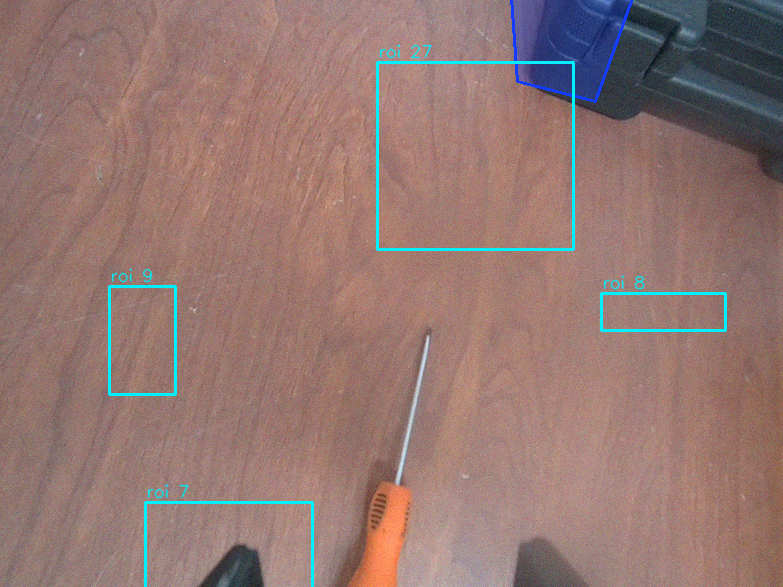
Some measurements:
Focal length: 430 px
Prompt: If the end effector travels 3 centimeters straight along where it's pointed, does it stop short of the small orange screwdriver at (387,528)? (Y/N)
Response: Y.

